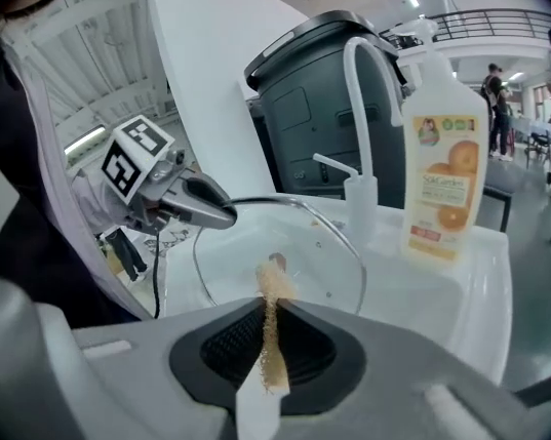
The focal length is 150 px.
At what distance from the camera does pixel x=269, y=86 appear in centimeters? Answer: The camera is 50.4cm from pixel x=269, y=86.
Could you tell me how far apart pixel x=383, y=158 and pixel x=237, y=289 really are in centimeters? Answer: That's roughly 56.2cm.
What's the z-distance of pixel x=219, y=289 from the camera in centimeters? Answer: 34.6cm.
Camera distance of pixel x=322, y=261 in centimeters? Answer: It's about 37.2cm away.
